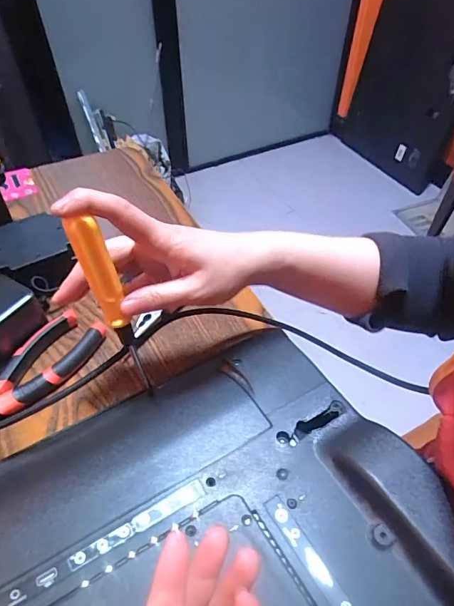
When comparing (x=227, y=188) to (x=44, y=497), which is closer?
(x=44, y=497)

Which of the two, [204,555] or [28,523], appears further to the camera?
[28,523]

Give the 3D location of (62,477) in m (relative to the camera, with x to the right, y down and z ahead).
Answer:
(-0.111, 0.119, 0.261)

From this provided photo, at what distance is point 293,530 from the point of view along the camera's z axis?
23.7cm

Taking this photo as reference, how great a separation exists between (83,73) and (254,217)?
83.0 centimetres

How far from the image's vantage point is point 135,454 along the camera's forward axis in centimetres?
26.9

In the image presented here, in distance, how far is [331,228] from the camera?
6.081ft

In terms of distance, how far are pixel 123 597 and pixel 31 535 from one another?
7.8 centimetres

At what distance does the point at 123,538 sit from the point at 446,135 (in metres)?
1.732

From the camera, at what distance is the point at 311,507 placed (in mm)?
246

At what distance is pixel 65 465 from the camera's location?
272 mm

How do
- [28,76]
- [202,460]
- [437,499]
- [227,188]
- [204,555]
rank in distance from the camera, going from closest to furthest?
[204,555] → [437,499] → [202,460] → [28,76] → [227,188]

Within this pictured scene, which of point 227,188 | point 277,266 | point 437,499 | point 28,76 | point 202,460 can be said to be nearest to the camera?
point 437,499

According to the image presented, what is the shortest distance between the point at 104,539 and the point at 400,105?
1.960m

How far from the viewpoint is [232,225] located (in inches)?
69.51

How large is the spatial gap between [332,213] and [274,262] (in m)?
1.634

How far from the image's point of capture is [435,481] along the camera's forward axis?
23.4cm

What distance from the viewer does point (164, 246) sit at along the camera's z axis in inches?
10.49

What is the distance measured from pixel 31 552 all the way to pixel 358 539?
0.197 meters

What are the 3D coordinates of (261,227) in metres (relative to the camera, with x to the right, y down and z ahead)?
(0.150, -0.315, 1.810)

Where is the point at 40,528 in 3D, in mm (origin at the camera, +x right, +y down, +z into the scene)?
(-114, 139, 233)

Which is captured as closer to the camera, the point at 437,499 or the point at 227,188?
the point at 437,499

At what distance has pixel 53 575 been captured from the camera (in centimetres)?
21.6
